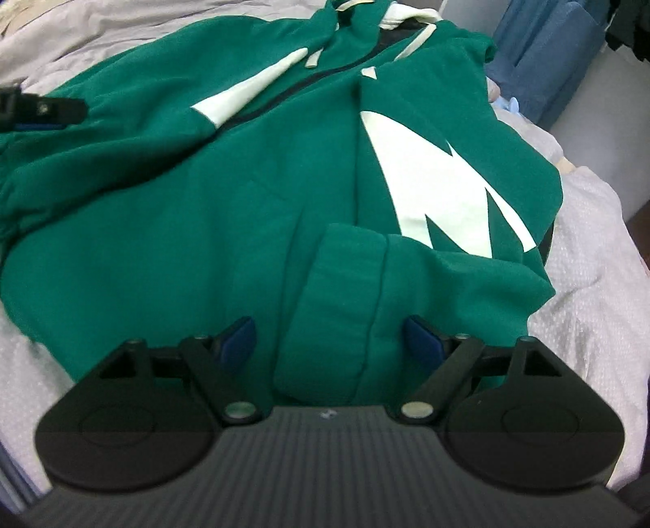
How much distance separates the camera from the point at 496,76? 97.9 centimetres.
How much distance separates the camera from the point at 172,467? 4.1 centimetres.
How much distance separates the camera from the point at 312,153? 20.7 centimetres.
